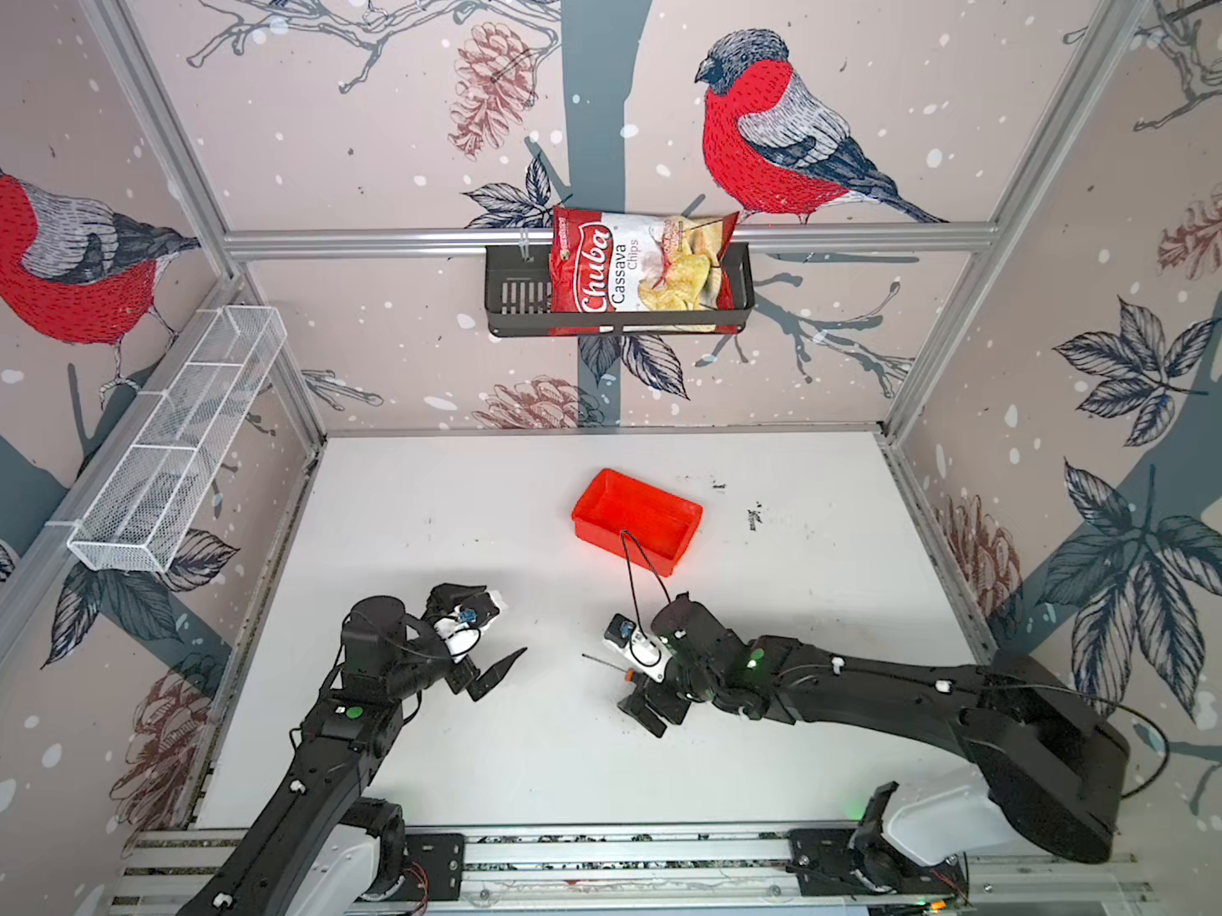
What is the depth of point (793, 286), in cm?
104.3
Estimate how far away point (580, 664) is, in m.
0.928
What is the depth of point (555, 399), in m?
1.226
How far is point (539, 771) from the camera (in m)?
0.840
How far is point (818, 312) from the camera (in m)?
1.081
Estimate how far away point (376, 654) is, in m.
0.615
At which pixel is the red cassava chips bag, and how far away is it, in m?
(603, 260), 0.890 m
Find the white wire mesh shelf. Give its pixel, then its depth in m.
(198, 412), 0.829 m
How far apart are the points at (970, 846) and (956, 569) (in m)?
0.637
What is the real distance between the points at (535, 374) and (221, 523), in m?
0.601
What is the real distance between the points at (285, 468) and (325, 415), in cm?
13.5
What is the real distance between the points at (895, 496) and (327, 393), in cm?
111.0
